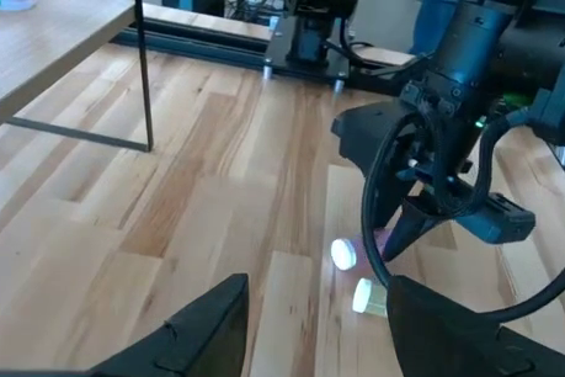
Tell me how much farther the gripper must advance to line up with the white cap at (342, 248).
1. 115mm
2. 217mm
2
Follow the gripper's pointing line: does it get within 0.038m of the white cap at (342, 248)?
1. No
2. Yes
1
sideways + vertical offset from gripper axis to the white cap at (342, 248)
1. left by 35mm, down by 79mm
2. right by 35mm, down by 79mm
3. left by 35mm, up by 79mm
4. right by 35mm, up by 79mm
2
